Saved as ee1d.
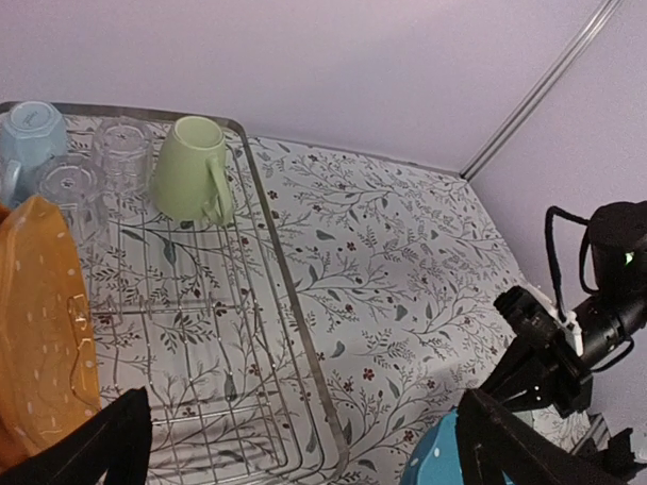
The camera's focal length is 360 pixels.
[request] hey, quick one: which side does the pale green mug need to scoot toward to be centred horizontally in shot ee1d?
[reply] Right.
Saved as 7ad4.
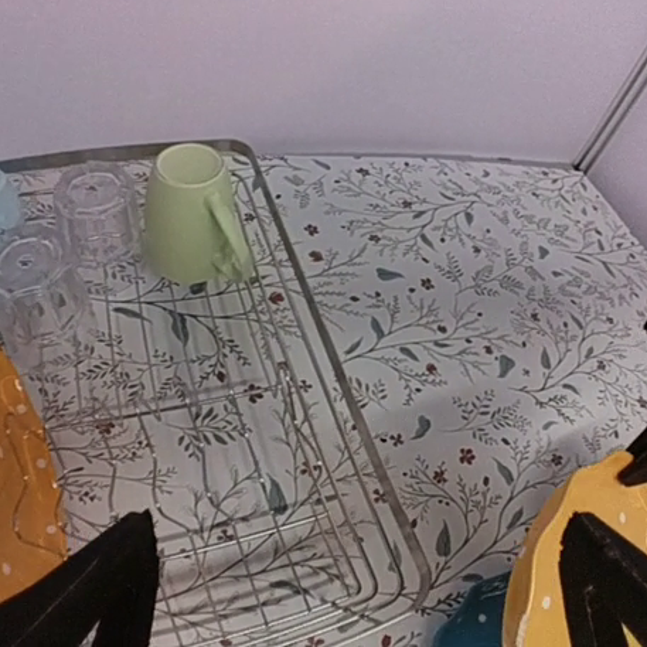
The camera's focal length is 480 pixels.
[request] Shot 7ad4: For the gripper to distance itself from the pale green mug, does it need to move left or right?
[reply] Right.
